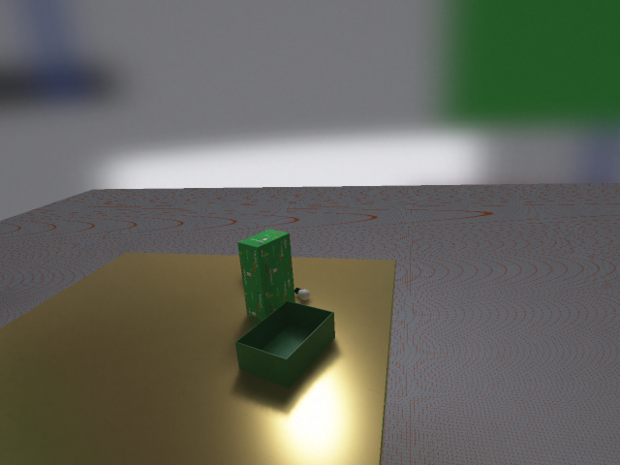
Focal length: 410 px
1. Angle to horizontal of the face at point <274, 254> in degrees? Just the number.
90
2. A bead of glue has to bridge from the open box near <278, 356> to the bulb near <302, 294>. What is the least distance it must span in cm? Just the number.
10.9
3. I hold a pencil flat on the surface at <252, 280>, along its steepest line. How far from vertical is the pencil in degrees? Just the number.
0
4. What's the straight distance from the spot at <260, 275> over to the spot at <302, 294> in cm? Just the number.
16.2
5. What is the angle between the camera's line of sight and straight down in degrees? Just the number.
71
